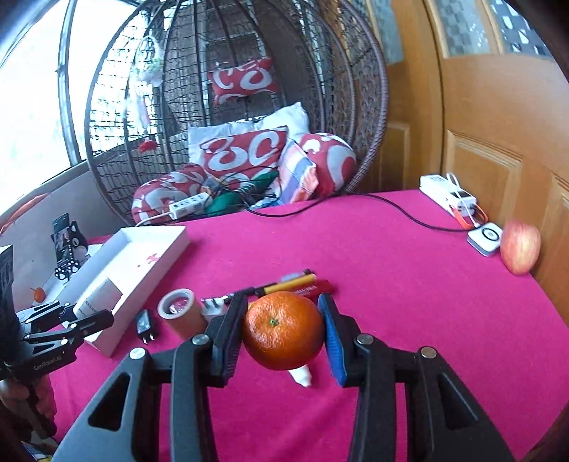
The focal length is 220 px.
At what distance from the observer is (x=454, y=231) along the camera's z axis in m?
0.31

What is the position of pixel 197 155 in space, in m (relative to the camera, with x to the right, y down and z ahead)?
(-0.374, -0.373, 0.866)

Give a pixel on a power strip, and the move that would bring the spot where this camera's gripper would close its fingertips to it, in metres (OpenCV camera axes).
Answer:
(446, 193), offset (0.346, -0.136, 0.231)

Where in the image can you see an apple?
(520, 247)

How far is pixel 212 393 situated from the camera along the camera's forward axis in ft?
0.59

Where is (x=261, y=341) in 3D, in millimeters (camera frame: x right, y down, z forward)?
(-9, 43, 87)

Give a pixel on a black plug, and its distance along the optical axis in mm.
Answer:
(145, 324), 243 mm

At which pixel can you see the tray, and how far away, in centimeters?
[142,255], 42.4 centimeters

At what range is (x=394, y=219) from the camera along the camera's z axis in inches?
15.12

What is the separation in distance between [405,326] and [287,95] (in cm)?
102.5

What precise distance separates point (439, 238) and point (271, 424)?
0.37m

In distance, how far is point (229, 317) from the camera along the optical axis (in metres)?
0.09

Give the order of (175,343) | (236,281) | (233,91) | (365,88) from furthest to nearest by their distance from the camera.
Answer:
(233,91) > (365,88) > (236,281) > (175,343)

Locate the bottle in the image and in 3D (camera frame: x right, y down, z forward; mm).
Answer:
(98, 296), at (-191, 58, 162)

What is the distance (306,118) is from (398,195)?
582 millimetres

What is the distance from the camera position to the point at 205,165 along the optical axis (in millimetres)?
842

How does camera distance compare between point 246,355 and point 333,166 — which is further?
point 333,166

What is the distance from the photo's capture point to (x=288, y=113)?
84.4 centimetres

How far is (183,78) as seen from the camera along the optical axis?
740mm

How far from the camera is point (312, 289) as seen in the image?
261mm

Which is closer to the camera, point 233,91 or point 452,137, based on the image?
point 452,137

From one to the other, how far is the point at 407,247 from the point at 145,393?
36.4 cm
